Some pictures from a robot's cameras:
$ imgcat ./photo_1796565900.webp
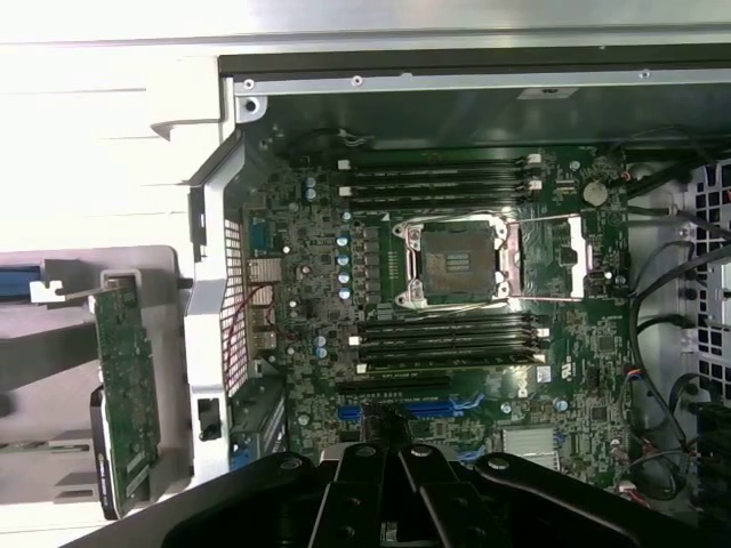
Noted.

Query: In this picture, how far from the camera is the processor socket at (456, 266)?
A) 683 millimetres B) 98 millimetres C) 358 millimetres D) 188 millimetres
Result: C
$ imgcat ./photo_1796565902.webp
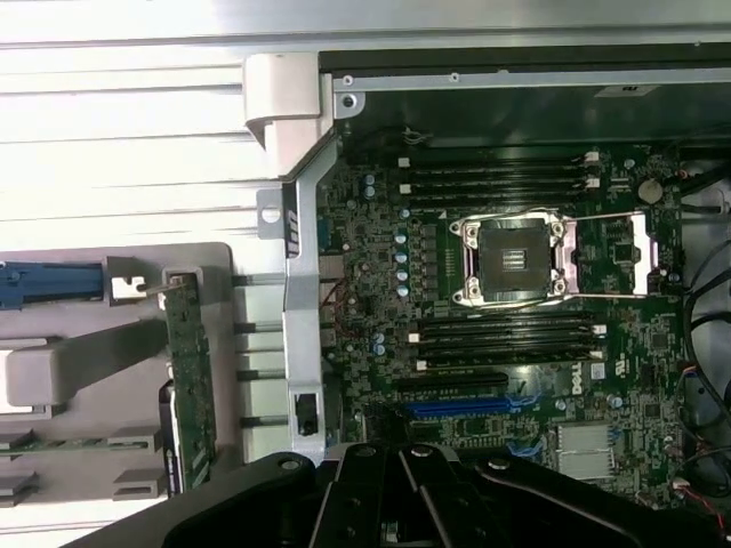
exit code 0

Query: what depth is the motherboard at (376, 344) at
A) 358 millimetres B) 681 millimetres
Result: A
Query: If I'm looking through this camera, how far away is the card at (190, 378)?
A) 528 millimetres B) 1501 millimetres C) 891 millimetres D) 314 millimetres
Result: D
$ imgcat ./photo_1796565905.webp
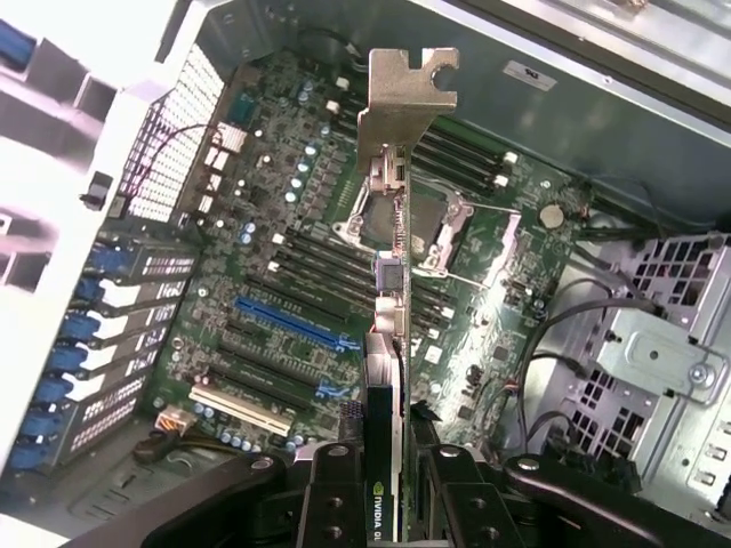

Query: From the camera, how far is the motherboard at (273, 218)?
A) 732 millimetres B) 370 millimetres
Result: B
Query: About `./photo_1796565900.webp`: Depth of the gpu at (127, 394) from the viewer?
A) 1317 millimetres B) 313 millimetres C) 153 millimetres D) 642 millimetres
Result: B
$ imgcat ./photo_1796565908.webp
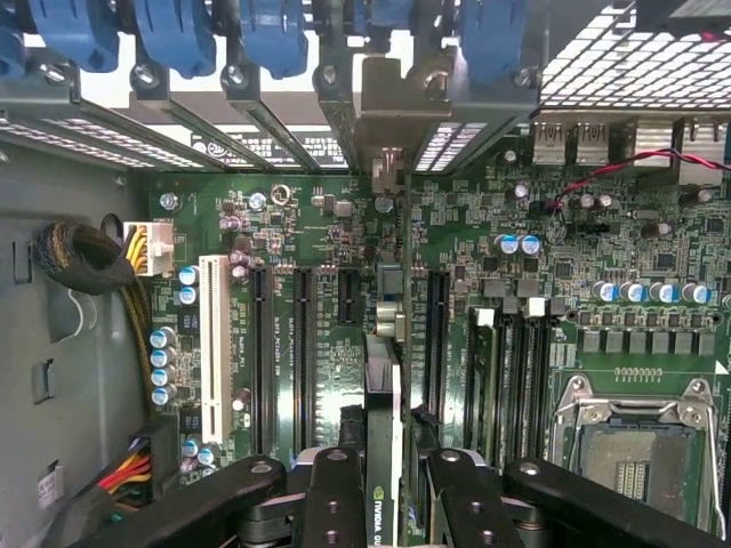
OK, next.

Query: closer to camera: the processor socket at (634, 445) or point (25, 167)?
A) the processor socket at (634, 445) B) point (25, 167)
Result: B
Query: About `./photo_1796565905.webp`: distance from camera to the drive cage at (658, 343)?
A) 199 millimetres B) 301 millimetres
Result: B
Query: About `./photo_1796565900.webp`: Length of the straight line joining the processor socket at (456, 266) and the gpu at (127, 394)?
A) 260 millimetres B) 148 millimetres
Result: A
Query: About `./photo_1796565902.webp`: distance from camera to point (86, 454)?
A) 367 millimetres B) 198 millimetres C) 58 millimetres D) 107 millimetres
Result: A
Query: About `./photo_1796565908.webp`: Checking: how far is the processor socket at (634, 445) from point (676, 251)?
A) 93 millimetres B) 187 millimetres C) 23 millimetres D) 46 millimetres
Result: A
